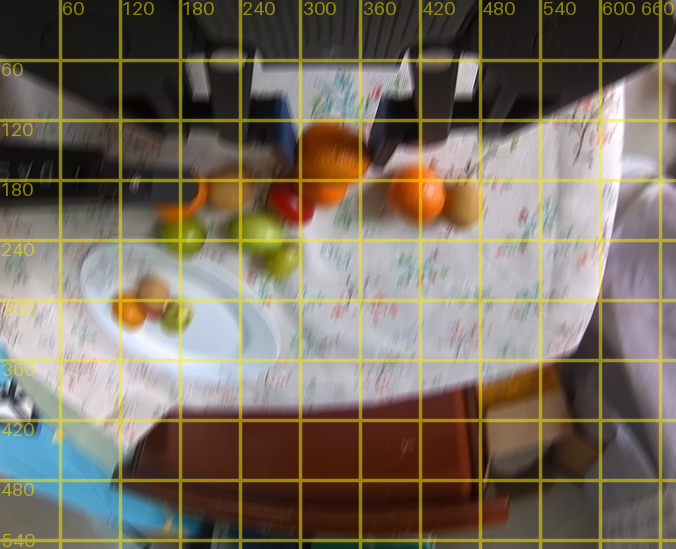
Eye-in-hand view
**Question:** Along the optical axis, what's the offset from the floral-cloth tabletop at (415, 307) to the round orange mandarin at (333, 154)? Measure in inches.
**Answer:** -5.9 in

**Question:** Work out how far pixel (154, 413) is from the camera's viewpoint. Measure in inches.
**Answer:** 16.6 in

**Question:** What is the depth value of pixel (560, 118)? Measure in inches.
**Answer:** 6.1 in

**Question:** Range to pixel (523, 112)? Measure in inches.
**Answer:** 3.1 in

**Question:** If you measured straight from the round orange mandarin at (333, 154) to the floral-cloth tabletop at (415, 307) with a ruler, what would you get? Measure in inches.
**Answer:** 7.1 in

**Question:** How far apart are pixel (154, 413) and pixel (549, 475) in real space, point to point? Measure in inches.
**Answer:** 28.7 in

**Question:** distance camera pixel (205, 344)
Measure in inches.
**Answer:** 13.2 in

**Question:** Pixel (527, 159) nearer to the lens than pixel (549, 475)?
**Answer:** yep

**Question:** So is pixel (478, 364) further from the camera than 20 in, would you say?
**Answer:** nope

